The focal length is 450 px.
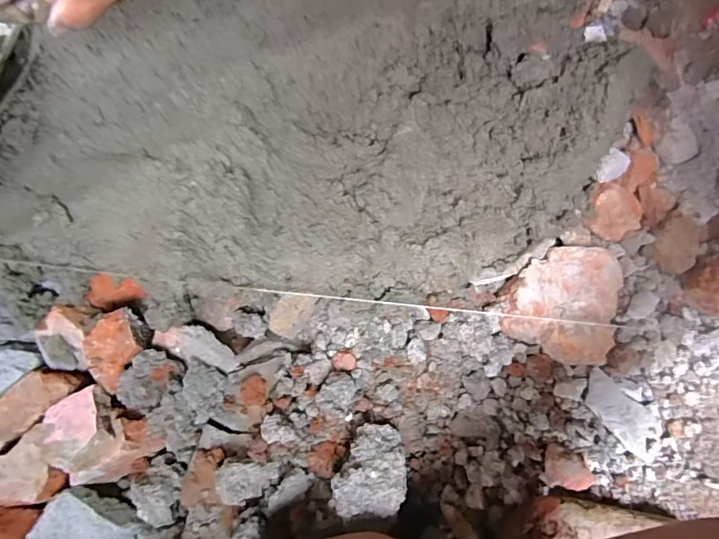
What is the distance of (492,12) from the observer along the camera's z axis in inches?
15.83

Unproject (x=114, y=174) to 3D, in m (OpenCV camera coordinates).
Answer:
(-0.193, -0.075, 0.350)

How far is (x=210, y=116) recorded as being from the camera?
14.66 inches

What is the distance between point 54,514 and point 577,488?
0.370 meters

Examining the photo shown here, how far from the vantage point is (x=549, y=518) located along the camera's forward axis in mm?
297

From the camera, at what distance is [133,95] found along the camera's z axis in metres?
0.381

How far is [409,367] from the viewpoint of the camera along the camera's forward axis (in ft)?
1.163

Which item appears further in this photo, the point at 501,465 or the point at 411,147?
the point at 411,147

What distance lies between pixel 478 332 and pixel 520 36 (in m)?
0.249

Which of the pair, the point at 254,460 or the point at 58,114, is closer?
the point at 254,460

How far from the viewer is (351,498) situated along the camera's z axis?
0.292 m

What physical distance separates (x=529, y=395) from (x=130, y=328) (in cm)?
31.8

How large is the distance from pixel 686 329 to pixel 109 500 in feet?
1.534

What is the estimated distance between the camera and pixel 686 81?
0.431m

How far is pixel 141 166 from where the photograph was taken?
352mm

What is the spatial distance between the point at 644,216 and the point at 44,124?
0.521 metres

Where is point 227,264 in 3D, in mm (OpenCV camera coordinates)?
(-100, -4, 338)

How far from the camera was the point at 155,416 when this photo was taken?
0.327 meters

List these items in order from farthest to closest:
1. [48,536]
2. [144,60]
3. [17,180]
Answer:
[144,60] > [17,180] > [48,536]

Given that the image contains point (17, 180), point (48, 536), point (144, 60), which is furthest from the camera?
point (144, 60)

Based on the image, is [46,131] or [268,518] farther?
[46,131]

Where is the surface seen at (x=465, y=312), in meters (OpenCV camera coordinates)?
(0.085, 0.034, 0.356)

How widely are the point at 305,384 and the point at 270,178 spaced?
0.540 feet
